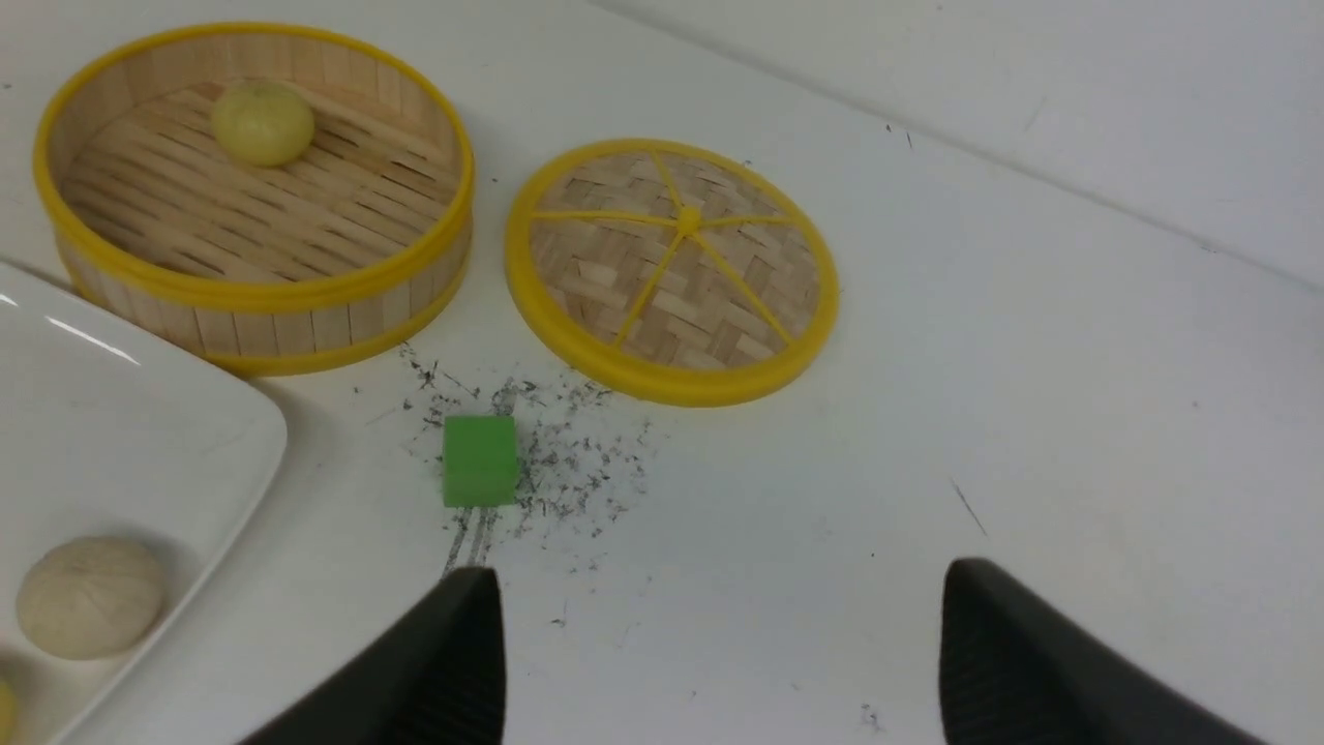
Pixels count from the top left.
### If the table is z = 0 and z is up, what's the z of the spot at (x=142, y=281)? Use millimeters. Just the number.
55

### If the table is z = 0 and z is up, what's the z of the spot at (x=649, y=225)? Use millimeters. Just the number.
34

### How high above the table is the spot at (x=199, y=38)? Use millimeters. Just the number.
61

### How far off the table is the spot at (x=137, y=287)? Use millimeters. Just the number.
50

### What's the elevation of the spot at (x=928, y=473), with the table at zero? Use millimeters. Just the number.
0

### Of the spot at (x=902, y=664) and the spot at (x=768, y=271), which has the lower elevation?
spot at (x=902, y=664)

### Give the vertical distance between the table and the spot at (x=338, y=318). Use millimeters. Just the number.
41

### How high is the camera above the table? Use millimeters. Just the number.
435

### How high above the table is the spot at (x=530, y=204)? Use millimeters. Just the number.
20

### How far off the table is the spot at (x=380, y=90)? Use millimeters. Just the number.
44

